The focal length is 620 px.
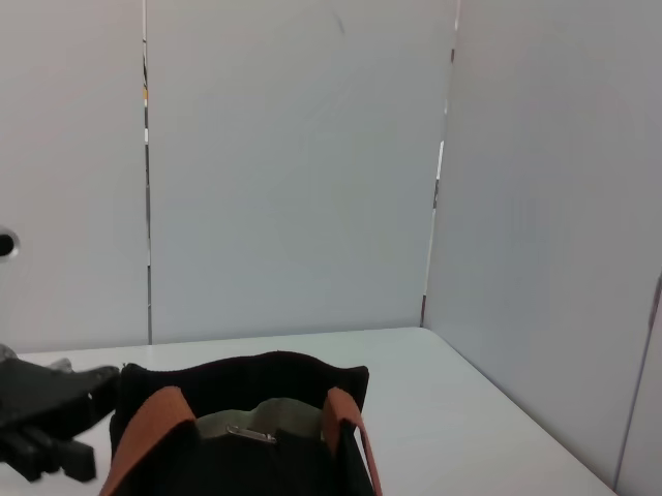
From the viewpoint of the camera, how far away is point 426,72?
855 millimetres

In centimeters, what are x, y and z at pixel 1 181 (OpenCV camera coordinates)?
(-38.7, -7.9, 72.7)

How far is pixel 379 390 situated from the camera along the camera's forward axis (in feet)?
2.501

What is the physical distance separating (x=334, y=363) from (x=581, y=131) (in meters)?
0.409

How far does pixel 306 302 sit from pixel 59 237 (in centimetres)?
33.5

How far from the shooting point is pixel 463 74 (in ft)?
2.773

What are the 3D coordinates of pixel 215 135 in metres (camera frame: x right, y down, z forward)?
(-0.154, -0.143, 0.788)

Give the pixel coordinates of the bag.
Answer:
(237, 393)

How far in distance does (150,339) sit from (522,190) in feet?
1.689

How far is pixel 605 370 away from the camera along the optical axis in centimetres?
63.2

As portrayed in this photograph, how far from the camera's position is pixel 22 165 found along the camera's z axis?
72.9 cm

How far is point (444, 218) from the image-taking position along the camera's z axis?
0.905 meters

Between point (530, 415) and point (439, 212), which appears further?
point (439, 212)

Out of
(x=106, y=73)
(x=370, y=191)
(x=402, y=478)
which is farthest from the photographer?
(x=370, y=191)

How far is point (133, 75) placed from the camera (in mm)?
738

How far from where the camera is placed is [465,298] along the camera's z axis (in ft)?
2.833

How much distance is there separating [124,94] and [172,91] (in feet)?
0.178

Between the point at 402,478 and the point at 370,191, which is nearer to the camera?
the point at 402,478
